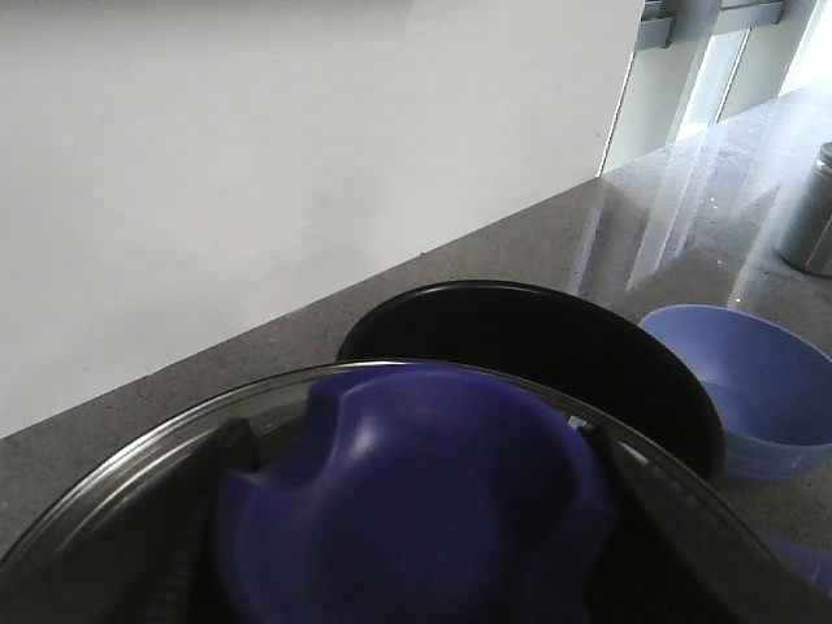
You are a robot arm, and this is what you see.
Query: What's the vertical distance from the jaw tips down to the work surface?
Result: ~24.1 centimetres
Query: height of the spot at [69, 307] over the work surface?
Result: ~8.1 centimetres
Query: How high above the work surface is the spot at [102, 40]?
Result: ~23.5 centimetres
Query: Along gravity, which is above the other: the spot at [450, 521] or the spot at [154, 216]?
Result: the spot at [450, 521]
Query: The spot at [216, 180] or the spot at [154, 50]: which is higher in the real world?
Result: the spot at [154, 50]
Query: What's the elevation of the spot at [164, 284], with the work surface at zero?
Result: ~7.3 centimetres
